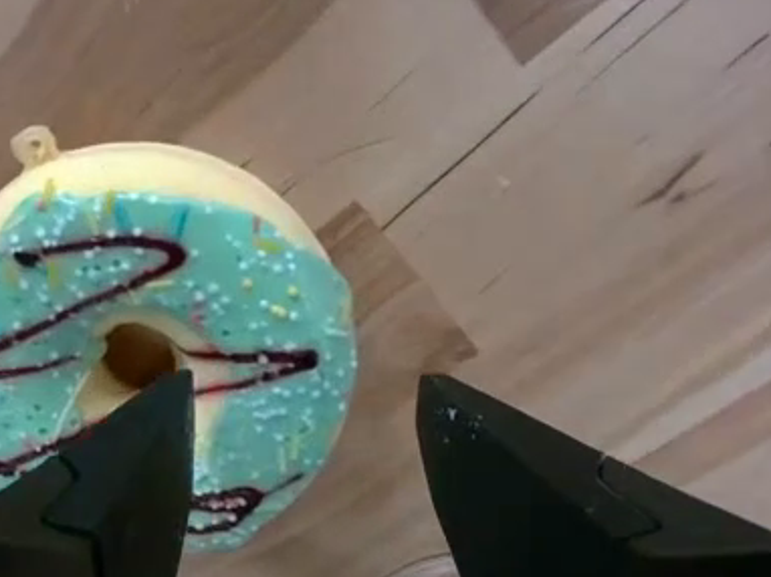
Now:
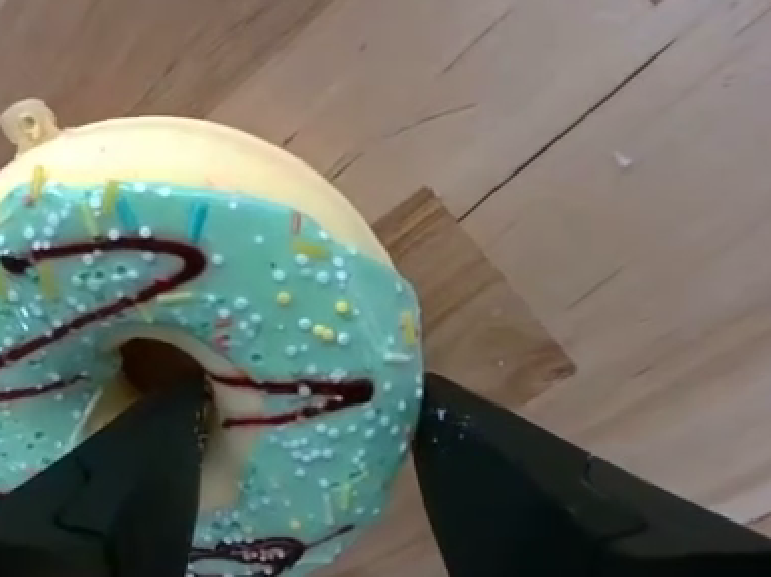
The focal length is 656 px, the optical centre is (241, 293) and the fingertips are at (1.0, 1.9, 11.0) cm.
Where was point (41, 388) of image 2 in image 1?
[41, 366]
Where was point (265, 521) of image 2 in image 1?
[230, 474]
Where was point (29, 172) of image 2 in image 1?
[41, 183]
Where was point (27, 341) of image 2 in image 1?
[33, 324]
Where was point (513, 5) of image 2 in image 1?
[417, 64]
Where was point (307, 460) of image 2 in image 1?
[265, 419]
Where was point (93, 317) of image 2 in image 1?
[90, 303]
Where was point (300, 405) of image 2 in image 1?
[260, 372]
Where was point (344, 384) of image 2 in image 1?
[294, 353]
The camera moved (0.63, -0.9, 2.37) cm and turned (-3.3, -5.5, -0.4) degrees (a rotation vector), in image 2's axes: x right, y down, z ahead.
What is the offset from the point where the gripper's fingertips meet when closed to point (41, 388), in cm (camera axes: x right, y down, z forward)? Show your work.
Same point in image 1: (41, 366)
Lens distortion: small
Without the rotation = (41, 366) rotated by (3.3, 5.5, 0.4) degrees = (108, 325)
Disparity in x = 108 − 41 = 67 px
Pixels from centre = 108 − 241 = -133 px
Depth = (focal length × move right − pixels from centre × move ahead) / disparity = (656 × 0.63 − (-133) × 2.37) / 67 = (413.28 − (-315.21)) / 67 = 728.49 / 67 = 10.9 cm
Right of the camera = (x − centre x) × depth / focal length = (41 − 241) × 10.9 / 656 = -3.3 cm
Down from the camera = (y − centre y) × depth / focal length = (388 − 293) × 10.9 / 656 = 1.6 cm
From the fingertips = (right, down, depth) − fingertips = (-3.3, 1.6, 10.9) − (1.0, 1.9, 11.0) = (-4.3, -0.3, -0.1) cm
If I closed now, would that point be between the fingertips? maybe
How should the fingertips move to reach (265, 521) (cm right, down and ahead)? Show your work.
Same point in image 1: (230, 474)
Lens distortion: small
Without the rotation = (230, 474) rotated by (3.3, 5.5, 0.4) degrees = (292, 435)
Disparity in y = 435 − 521 = -86 px
Pixels from centre = 435 − 293 = 142 px
Depth = (focal length × move down − pixels from centre × move ahead) / disparity = (656 × (-0.9) − 142 × 2.37) / (-86) = (-590.4 − 336.54) / (-86) = -926.94 / (-86) = 10.8 cm
Right of the camera = (x − centre x) × depth / focal length = (265 − 241) × 10.8 / 656 = 0.4 cm
Down from the camera = (y − centre y) × depth / focal length = (521 − 293) × 10.8 / 656 = 3.8 cm
From the fingertips = (right, down, depth) − fingertips = (0.4, 3.8, 10.8) − (1.0, 1.9, 11.0) = (-0.6, 1.9, -0.2) cm
If I closed now, would that point be between the fingertips? maybe
